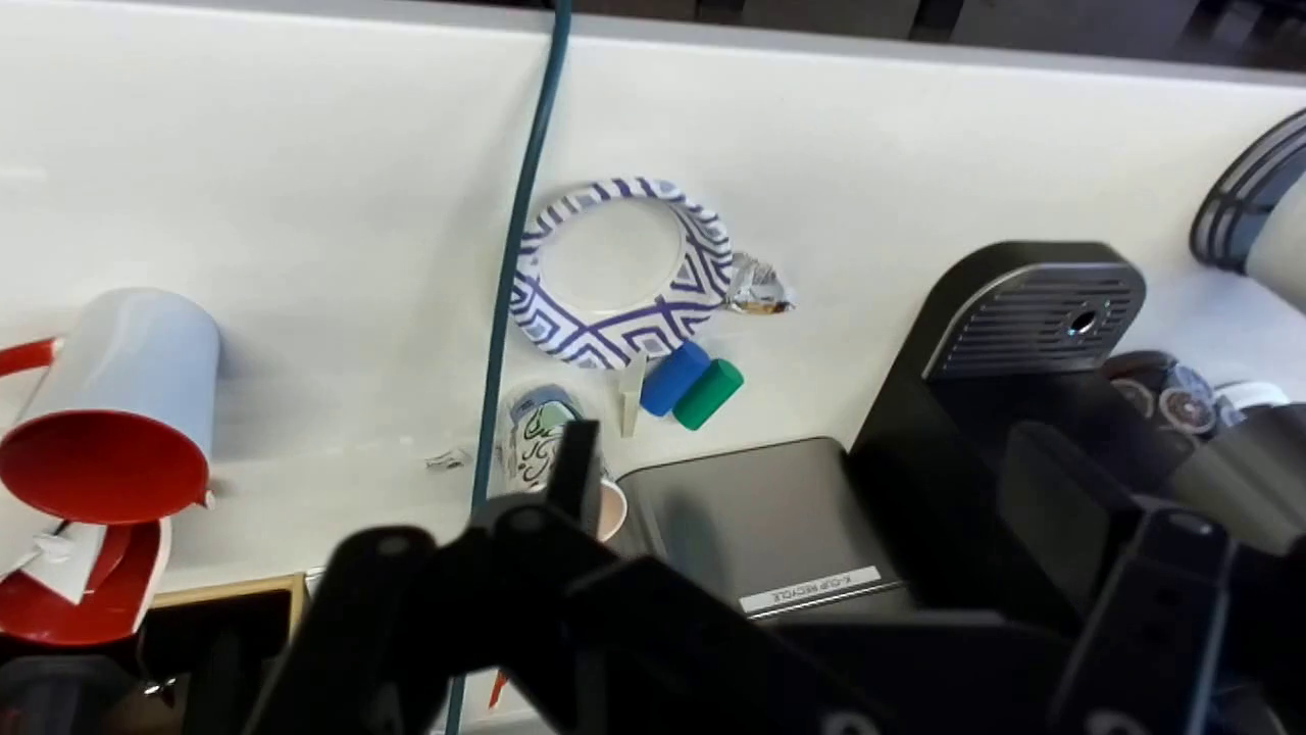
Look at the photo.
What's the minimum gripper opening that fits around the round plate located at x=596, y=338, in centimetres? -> About 14.4 centimetres across.
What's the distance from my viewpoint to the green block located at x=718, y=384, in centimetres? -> Roughly 60.6 centimetres from the viewpoint.
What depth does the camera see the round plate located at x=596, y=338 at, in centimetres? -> Approximately 53.5 centimetres.
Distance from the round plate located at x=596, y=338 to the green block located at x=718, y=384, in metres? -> My estimate is 0.122 metres.
